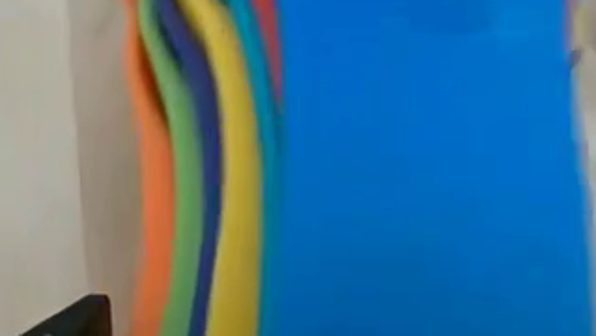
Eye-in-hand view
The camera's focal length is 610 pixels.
### At what distance from the camera does the point at [60, 98] appear?
(a) 3.8 in
(b) 11.8 in
(c) 8.0 in
(d) 5.5 in
(c)

### Distance of the point at [12, 152] from the lens?
(a) 7.3 in
(b) 3.7 in
(a)

### depth of the point at [70, 198]
(a) 7.2 in
(b) 14.6 in
(c) 29.6 in
(d) 60.2 in
(a)

### Camera distance of the point at [32, 185]?
(a) 7.1 in
(b) 4.7 in
(a)

### I'd like the distance from the camera to the point at [56, 238].
(a) 11.7 in
(b) 6.8 in
(c) 19.9 in
(b)

### How far away from the viewer does the point at [92, 127] sit?
(a) 7.9 in
(b) 19.5 in
(c) 12.4 in
(d) 30.6 in
(a)

### Check: the point at [103, 144] nearer than 3 in to camera?
(a) No
(b) Yes
(a)

